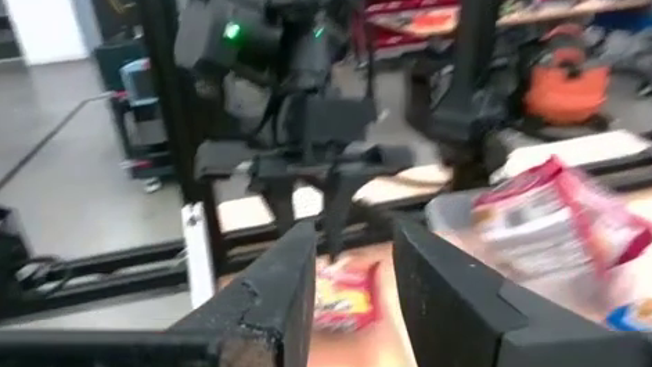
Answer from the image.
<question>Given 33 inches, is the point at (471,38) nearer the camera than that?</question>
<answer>Yes.</answer>
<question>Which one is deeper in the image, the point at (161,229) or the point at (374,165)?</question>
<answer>The point at (161,229).</answer>
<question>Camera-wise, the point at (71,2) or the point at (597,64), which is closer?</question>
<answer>The point at (597,64).</answer>
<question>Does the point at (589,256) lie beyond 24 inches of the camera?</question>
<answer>No.</answer>
